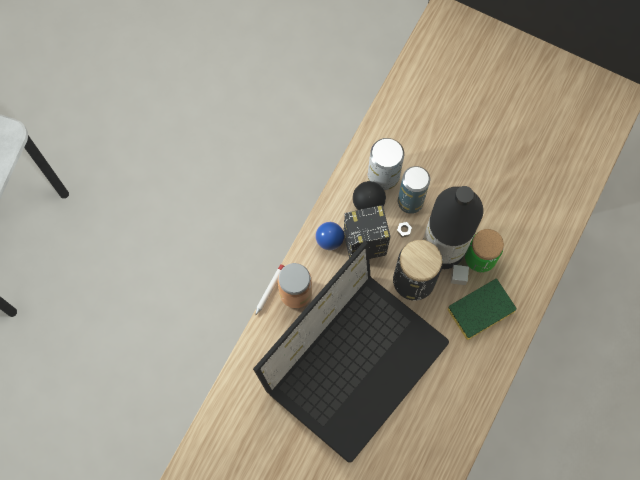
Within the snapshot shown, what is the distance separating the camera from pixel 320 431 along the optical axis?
1832 millimetres

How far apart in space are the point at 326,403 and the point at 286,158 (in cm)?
123.4

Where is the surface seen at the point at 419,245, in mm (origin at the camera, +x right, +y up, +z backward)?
(183, -10, -1799)

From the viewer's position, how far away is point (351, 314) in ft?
6.231

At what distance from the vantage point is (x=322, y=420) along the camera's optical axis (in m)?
1.838

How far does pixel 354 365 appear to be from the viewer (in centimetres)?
186.9

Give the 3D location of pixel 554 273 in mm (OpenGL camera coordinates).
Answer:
(465, -66, -1937)

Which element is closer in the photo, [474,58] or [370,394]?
[370,394]

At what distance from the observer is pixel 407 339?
74.22 inches

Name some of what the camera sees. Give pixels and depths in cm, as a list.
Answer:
- jar (484, 250): 185.1 cm
- ball (329, 236): 190.3 cm

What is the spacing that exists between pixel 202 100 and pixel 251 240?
1.572 ft

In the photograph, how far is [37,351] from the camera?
2.767 meters

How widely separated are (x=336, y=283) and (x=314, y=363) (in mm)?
205

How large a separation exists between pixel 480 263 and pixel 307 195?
110.0cm

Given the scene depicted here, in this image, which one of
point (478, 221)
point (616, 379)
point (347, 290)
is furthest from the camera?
point (616, 379)

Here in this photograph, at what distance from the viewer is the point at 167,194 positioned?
290.9 centimetres

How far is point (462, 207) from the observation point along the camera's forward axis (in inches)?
65.93

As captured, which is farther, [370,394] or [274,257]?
[274,257]
